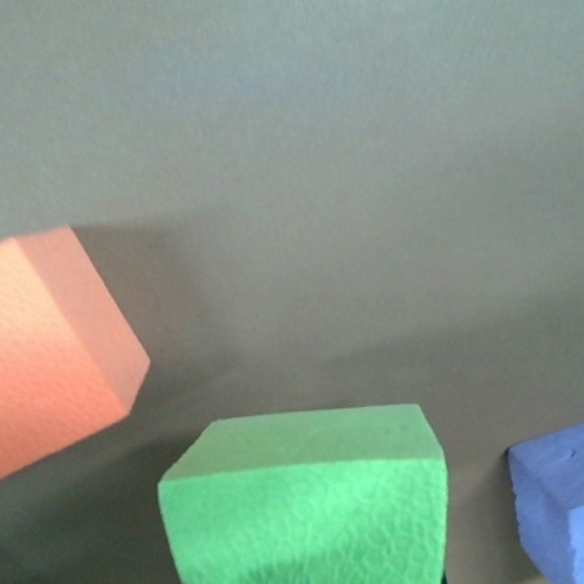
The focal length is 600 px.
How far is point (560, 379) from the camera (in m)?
0.279
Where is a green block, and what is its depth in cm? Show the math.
Location: (304, 520)
Edges: (182, 581), (443, 564)
Size in the image = √((443 − 182)² + (581 − 564)²) = 262 px
True size ≈ 5.5 cm
Distance = focal length × true size ÷ size in the image = 600 × 5.5 ÷ 262 = 12.6 cm
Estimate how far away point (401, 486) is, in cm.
12.1
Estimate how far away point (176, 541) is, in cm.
12.2
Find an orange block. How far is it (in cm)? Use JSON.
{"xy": [2, 359], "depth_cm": 16.6}
